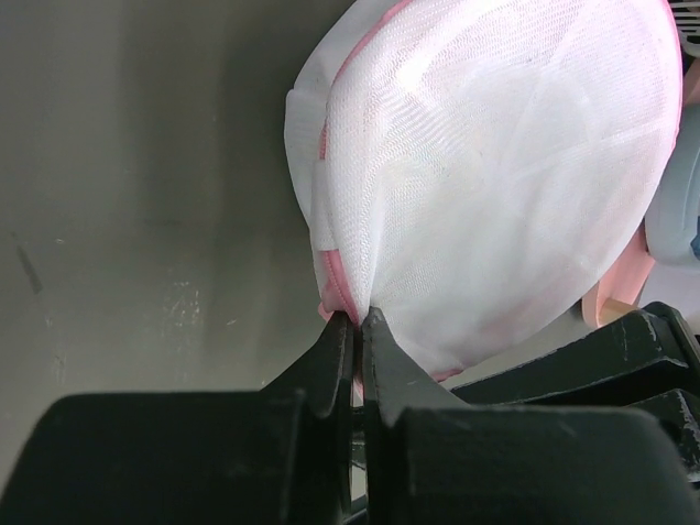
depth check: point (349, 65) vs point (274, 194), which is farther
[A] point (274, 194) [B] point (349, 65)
[A] point (274, 194)
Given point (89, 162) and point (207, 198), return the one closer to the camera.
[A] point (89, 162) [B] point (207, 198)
[A] point (89, 162)
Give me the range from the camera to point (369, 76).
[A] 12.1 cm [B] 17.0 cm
[A] 12.1 cm
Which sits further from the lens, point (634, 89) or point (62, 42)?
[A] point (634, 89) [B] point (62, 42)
[A] point (634, 89)
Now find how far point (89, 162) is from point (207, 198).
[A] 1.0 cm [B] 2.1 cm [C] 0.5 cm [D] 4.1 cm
[D] 4.1 cm
